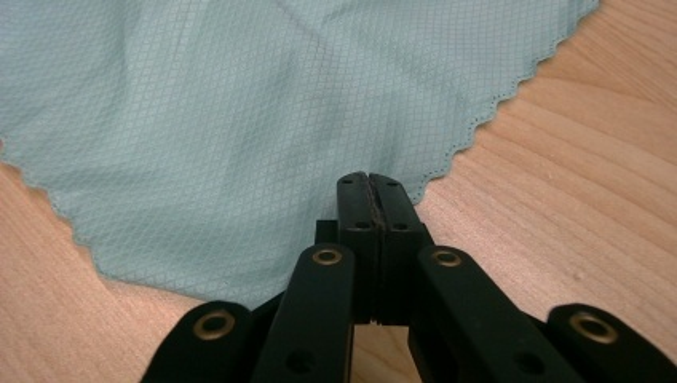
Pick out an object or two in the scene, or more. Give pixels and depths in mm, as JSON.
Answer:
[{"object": "cloth", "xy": [198, 120], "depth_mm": 125}]

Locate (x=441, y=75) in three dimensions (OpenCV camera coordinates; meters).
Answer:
(0.040, -0.044, 0.133)

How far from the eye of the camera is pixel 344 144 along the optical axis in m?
0.123

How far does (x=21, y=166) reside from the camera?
0.387 feet

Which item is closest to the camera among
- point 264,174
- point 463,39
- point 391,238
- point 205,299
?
point 391,238

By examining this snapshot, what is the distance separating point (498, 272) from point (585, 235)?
0.108 feet

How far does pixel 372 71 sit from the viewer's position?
0.432ft

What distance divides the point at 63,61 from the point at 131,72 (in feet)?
0.092

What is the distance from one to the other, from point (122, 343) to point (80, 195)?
0.051 m

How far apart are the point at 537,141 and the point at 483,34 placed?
5.0cm

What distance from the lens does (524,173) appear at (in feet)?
0.395

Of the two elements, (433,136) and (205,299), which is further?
(433,136)

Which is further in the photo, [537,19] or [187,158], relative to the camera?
[537,19]

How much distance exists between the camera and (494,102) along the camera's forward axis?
0.130 metres

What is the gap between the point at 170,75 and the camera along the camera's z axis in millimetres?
131

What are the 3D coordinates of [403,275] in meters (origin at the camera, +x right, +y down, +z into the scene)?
(0.014, 0.018, 0.076)

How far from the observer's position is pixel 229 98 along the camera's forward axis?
12.8 cm

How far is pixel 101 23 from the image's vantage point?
0.455 feet
